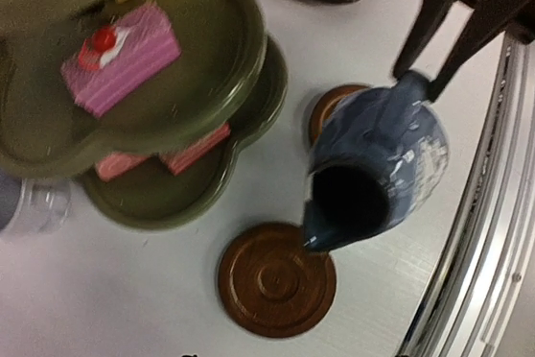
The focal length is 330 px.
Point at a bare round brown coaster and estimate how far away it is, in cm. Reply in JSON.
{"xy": [278, 288], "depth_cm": 29.5}
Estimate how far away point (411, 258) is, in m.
0.321
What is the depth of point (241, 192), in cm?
30.6
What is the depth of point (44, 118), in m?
0.166
